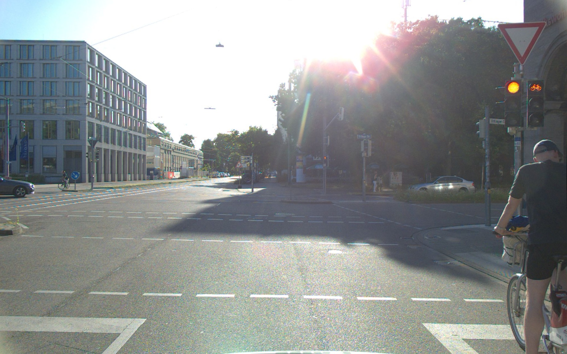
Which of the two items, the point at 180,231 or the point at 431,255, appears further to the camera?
the point at 180,231

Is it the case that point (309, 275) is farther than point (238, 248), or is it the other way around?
point (238, 248)

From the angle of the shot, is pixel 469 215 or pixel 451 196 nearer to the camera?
pixel 469 215

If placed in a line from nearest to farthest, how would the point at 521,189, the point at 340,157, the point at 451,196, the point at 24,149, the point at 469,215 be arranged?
the point at 521,189, the point at 469,215, the point at 451,196, the point at 340,157, the point at 24,149

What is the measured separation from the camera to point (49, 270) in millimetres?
7487

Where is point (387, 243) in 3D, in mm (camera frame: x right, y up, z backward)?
(2383, -1591, -11470)

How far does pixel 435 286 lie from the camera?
693cm

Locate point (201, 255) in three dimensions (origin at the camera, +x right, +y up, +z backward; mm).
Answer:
(-1686, -1509, -9304)

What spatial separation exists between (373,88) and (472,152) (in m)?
10.2

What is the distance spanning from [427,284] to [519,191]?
3.47m

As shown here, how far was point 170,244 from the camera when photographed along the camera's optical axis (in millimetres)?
10568

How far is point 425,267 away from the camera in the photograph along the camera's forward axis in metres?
8.43

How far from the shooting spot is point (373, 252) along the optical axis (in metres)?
10.1

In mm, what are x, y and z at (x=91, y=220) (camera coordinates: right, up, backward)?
(-6248, -1398, -15144)

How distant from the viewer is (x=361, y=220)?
16737 millimetres

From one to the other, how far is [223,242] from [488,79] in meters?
45.9

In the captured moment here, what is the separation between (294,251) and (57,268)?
175 inches

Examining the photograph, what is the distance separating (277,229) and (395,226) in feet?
13.1

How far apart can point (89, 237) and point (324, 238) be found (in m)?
5.71

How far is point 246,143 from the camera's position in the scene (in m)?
76.6

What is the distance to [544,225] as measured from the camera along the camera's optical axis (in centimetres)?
362

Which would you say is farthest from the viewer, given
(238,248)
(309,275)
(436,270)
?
(238,248)

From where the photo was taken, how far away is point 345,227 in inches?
573
